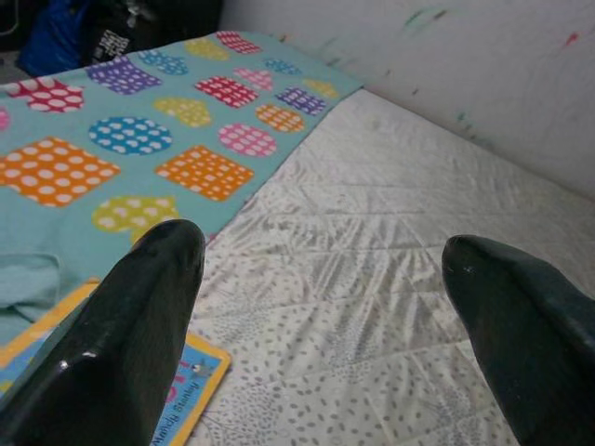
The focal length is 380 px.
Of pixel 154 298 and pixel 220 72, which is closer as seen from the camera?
pixel 154 298

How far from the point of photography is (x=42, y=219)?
1.570ft

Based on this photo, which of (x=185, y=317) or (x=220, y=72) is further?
(x=220, y=72)

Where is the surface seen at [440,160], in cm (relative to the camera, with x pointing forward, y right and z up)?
(108.6, 40.1, 18.8)

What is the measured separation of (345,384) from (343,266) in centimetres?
20.0

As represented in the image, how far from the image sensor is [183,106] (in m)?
0.818

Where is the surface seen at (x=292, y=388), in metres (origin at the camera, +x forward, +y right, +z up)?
(0.422, -0.010, -0.184)

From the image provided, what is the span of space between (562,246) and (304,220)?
0.712 meters

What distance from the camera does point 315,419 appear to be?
405 mm

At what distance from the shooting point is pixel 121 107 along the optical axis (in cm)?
73.4

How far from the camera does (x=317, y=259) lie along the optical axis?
1.954 feet

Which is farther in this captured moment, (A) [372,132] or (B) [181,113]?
(A) [372,132]

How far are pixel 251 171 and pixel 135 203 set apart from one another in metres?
0.237

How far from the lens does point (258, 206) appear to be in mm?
648

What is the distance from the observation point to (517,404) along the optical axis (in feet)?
0.235

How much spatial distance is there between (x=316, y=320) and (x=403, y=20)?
1135 millimetres

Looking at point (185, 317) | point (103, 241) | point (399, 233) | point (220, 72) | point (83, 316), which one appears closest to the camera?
point (83, 316)

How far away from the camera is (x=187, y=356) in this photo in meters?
0.402

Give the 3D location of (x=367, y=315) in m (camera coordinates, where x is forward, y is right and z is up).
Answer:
(0.542, 0.095, -0.130)

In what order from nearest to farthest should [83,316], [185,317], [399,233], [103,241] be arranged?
[83,316]
[185,317]
[103,241]
[399,233]

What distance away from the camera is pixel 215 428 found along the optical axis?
1.202 feet

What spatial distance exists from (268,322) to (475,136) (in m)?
1.176

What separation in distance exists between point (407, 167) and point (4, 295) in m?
0.854
